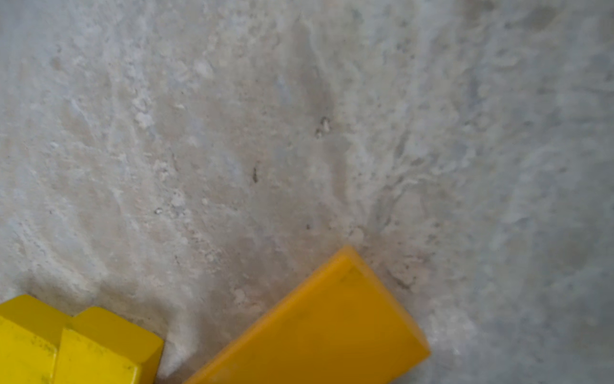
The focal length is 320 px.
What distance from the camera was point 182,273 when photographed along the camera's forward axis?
0.330ft

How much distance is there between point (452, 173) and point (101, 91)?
108mm

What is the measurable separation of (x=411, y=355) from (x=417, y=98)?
6.1 centimetres

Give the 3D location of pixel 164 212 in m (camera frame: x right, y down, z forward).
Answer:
(-0.047, 0.006, 0.099)

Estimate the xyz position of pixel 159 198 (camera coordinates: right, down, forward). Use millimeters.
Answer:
(-49, 2, 99)

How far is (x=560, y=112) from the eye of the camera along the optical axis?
90mm

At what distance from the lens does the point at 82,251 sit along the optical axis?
10.3 centimetres

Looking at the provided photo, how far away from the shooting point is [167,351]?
4.08 inches

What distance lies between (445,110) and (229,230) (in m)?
0.067

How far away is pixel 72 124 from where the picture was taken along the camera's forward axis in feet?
0.323

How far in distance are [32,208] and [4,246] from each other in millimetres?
21

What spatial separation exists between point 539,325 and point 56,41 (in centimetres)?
16.4

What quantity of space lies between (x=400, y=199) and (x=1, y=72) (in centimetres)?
13.8

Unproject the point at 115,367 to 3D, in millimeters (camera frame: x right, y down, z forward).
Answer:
(-60, 51, 88)

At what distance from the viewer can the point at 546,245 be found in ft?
0.303

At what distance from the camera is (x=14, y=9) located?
0.097m

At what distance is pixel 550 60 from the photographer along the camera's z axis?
0.292 ft

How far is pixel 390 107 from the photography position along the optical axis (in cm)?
9.2
